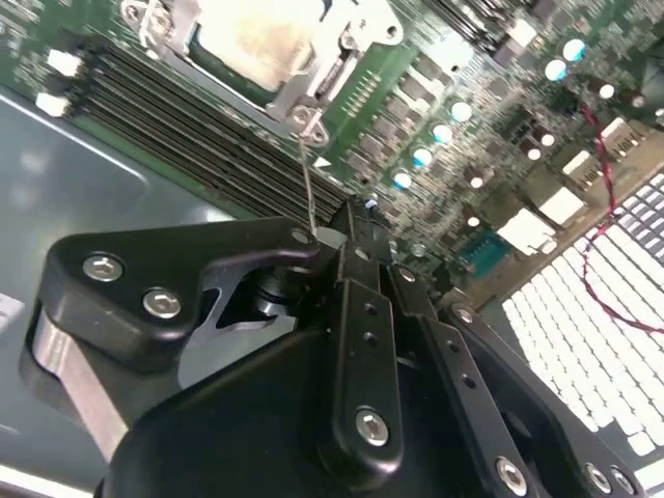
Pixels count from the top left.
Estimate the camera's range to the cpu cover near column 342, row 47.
Approx. 17.3 centimetres.

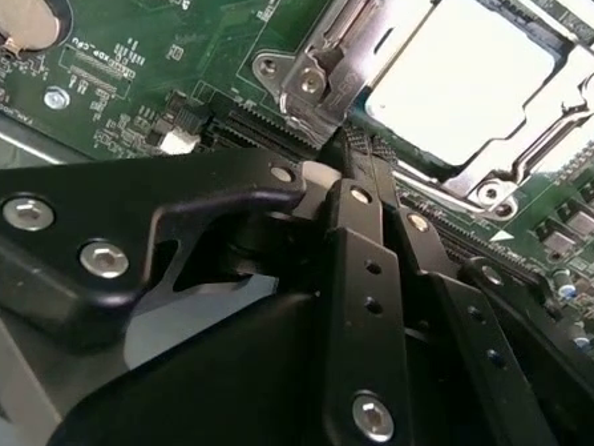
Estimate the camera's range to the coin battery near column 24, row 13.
Approx. 14.6 centimetres.

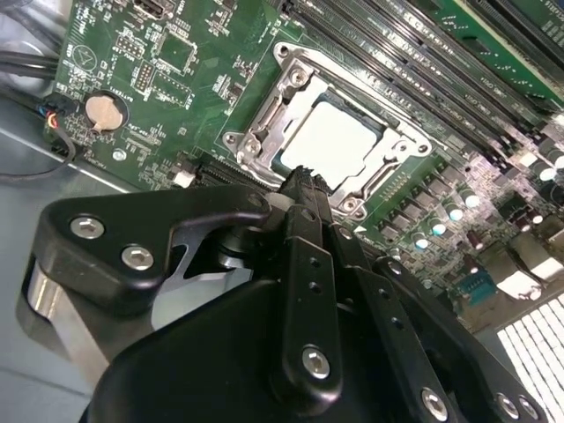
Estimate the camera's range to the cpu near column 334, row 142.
Approx. 19.0 centimetres.

